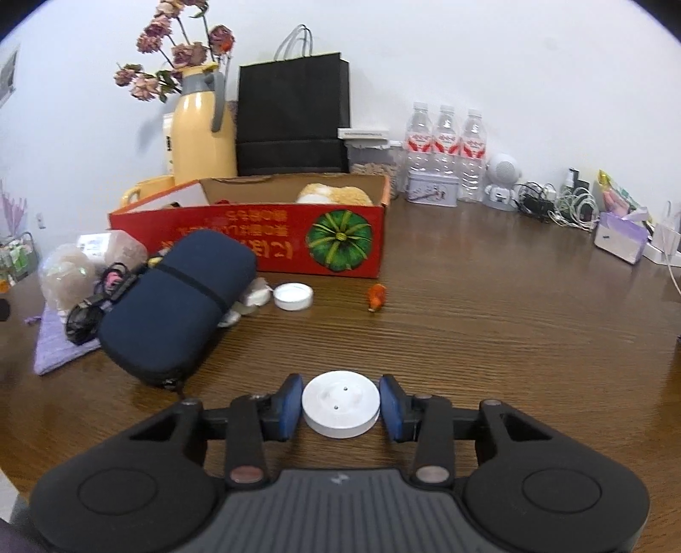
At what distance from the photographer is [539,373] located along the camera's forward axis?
18.2 cm

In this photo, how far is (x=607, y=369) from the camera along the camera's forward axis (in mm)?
177

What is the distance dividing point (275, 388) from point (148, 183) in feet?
1.977

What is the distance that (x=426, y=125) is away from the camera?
2.039 feet

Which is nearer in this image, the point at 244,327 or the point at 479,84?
the point at 244,327

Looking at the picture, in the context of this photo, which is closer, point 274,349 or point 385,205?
point 274,349

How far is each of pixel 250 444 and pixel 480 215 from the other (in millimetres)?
608

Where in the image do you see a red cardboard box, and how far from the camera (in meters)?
(273, 238), 0.286 meters

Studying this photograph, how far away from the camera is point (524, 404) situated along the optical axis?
0.160 m

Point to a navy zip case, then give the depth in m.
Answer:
[175, 294], 0.190 m

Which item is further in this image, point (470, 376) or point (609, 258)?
point (609, 258)

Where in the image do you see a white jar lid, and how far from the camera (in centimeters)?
(293,297), 24.8 centimeters

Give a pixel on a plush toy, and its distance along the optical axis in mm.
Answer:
(336, 194), 406 mm

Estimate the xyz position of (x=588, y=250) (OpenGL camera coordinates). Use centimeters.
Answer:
(43.1, 9.9, -42.3)

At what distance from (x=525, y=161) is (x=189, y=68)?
0.787 m

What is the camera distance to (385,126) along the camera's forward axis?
2.167 feet

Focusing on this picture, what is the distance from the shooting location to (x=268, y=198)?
0.492 metres

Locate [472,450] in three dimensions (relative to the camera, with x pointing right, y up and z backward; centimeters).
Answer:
(6.0, -6.6, -12.7)

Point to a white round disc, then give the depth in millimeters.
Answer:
[341, 403], 136 millimeters

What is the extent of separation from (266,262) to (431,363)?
7.35 inches

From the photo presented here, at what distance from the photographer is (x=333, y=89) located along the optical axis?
1.768ft

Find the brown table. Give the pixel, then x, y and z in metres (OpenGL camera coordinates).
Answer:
(489, 323), at (0.118, -0.013, -0.233)

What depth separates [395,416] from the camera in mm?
105
